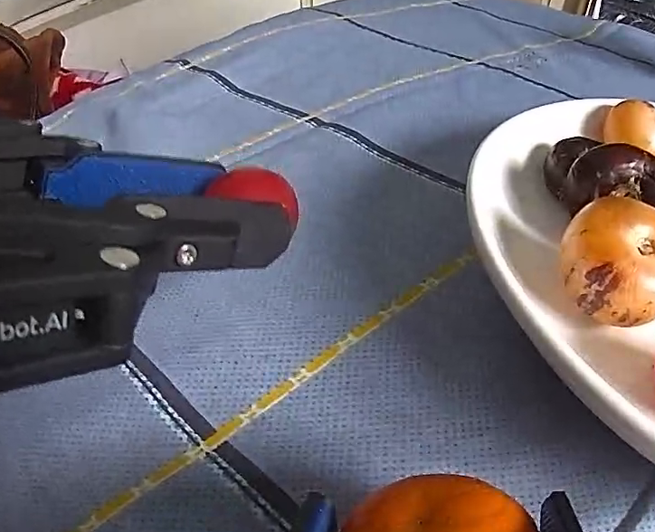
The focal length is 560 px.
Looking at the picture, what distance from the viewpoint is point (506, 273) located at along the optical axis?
0.490 feet

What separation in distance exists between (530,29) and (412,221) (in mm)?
390

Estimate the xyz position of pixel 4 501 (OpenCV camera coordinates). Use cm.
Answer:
(-10.9, 6.8, 14.7)

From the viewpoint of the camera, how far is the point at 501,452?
0.487 feet

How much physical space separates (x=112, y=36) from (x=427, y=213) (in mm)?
1183

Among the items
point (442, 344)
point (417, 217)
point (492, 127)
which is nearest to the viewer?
point (442, 344)

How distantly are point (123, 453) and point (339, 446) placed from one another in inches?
2.72

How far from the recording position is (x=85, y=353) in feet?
0.262

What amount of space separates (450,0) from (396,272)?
50.2 cm

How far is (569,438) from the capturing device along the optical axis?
14.9 cm

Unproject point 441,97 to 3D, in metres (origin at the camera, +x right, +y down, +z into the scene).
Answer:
(0.070, -0.114, 0.354)

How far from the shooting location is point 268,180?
16.1 centimetres

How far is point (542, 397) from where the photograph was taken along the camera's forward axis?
162 millimetres

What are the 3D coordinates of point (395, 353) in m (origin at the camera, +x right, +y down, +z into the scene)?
(0.023, 0.029, 0.183)

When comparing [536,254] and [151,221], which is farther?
[536,254]

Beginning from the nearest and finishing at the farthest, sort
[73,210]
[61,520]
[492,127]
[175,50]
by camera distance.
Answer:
[73,210], [61,520], [492,127], [175,50]

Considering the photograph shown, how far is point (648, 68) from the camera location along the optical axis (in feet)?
1.431

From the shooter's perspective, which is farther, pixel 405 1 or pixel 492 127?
pixel 405 1

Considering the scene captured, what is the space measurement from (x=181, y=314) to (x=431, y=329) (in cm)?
9.4

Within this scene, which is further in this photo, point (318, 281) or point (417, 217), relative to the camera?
point (417, 217)

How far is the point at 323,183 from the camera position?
273mm

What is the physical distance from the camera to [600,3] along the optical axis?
116.0cm

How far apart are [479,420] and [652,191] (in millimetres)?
109
